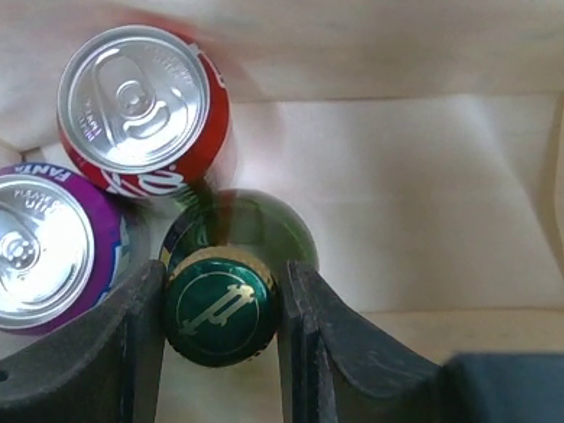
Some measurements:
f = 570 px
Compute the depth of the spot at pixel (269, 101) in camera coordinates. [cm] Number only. 31.4
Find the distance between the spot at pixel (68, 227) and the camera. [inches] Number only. 7.8
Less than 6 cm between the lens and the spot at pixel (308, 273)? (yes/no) No.
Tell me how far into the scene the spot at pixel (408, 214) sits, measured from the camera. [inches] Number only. 12.8
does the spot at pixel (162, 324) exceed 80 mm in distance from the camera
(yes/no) Yes.
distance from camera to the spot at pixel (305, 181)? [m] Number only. 0.318
